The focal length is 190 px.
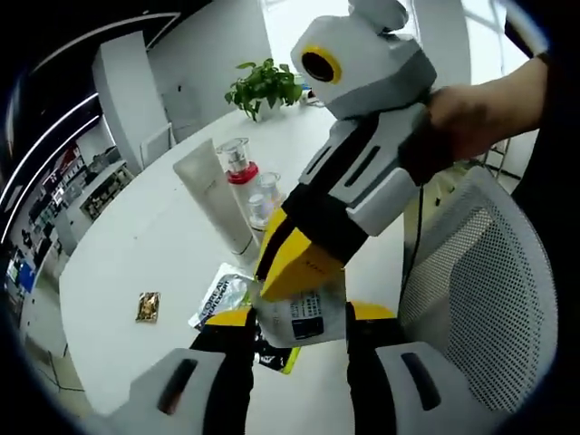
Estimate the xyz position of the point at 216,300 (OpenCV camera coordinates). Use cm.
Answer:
(-11.6, 12.4, 24.7)

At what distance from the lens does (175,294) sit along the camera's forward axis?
0.262 m

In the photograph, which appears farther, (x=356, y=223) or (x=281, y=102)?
(x=281, y=102)

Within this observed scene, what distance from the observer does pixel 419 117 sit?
7.1 cm

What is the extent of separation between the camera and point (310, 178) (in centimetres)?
12.3

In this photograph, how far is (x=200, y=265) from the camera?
30.3 centimetres

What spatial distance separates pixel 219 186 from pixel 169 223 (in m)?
0.303

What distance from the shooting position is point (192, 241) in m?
0.348

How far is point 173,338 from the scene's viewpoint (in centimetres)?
20.5

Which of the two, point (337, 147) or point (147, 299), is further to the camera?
point (147, 299)

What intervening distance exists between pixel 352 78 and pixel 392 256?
9.80 inches

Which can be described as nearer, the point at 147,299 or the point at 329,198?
the point at 329,198

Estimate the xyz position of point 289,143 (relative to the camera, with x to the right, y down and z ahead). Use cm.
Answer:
(-1.6, -24.2, 60.5)

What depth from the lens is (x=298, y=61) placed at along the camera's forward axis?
88 mm

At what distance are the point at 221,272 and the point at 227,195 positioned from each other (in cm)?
13.3

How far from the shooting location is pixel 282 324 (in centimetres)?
10.9

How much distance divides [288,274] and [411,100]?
0.115 meters
